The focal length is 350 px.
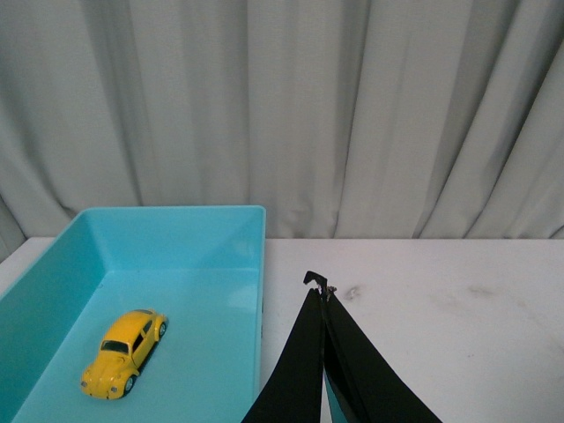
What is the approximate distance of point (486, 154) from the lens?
0.49m

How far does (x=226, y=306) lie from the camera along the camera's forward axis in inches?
17.72

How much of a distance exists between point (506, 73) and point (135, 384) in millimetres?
543

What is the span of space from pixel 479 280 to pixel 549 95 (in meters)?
0.26

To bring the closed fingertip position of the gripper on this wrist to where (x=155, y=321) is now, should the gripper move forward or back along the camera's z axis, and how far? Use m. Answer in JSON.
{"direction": "forward", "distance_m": 0.286}

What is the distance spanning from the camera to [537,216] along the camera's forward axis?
1.846ft

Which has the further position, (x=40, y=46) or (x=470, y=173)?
(x=470, y=173)

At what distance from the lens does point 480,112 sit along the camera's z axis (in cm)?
44.4

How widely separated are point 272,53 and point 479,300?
0.41 meters

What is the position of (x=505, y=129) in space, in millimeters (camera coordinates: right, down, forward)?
(301, -118, 469)

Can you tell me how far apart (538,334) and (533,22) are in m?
0.36

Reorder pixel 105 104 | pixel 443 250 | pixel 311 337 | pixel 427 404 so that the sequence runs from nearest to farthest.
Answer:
pixel 311 337 < pixel 427 404 < pixel 105 104 < pixel 443 250

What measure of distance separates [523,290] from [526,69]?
293 mm

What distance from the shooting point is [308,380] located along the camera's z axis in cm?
6.6

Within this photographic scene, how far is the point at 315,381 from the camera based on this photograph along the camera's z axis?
66 millimetres

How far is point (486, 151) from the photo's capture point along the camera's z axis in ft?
1.59

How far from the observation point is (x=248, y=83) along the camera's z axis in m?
0.42

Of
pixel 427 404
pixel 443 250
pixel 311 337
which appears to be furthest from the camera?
pixel 443 250

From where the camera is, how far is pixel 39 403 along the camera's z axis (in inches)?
13.25

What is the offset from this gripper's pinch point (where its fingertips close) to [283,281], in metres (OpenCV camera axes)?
(-0.007, 0.070, 0.396)

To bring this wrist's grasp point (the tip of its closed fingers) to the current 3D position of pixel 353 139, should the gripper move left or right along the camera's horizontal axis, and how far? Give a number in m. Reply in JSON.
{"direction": "right", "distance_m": 0.086}

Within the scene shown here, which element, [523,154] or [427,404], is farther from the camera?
[523,154]

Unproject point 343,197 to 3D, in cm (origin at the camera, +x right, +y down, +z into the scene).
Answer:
(9.2, -2.8, 52.6)

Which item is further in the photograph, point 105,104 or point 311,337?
point 105,104

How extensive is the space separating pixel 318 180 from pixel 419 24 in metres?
0.22

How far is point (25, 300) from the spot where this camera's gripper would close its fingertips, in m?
0.36

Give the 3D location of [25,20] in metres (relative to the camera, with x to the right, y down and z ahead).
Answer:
(-0.282, -0.216, 0.385)
